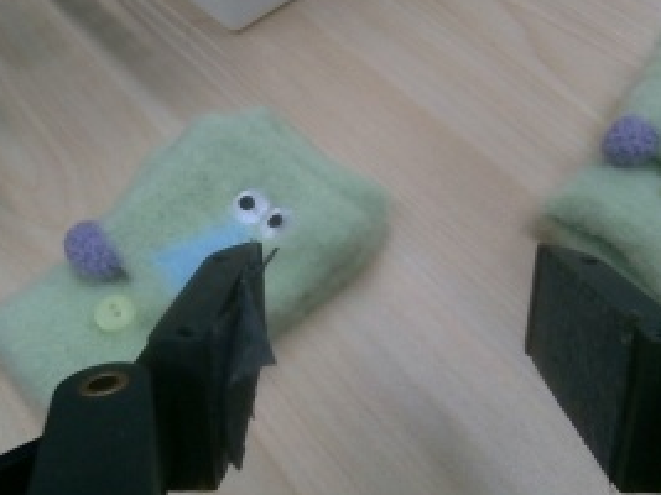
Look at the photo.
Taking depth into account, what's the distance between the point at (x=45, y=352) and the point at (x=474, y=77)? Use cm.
About 17.2 centimeters.
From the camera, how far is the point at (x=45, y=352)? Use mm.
I'd estimate 142 millimeters.
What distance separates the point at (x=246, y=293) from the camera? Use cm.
Estimated at 9.0 centimeters.
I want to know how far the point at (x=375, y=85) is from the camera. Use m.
0.207 meters from the camera.
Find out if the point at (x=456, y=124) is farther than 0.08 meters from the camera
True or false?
True
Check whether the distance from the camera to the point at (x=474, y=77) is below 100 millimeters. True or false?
False
